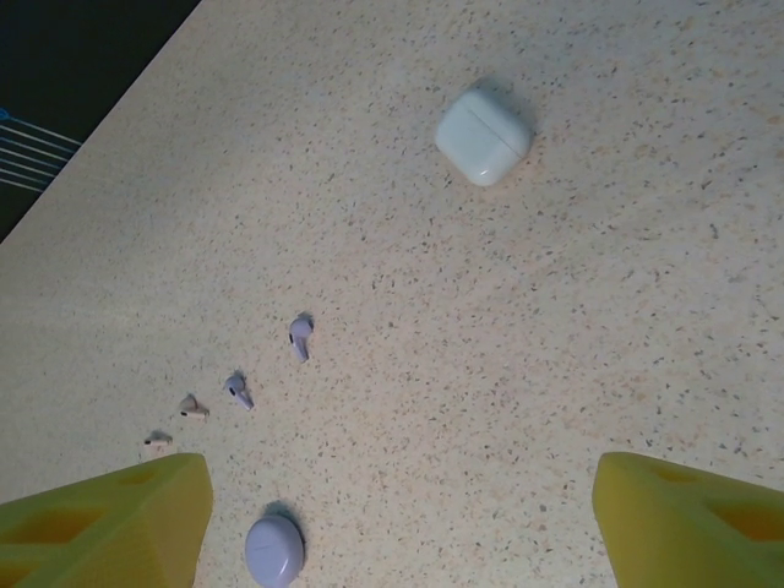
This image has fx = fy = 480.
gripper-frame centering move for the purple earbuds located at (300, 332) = Left: 7.2 centimeters; down: 11.0 centimeters
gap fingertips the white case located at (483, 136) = 23.5 centimeters
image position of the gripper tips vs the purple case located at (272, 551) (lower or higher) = Higher
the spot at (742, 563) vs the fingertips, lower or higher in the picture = Lower
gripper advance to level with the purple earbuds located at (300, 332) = 24.3 centimeters
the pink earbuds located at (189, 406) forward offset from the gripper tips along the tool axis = 27.1 centimeters
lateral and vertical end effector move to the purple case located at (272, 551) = Left: 8.8 centimeters; down: 24.0 centimeters
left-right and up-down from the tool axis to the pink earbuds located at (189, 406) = Left: 18.5 centimeters; down: 20.3 centimeters
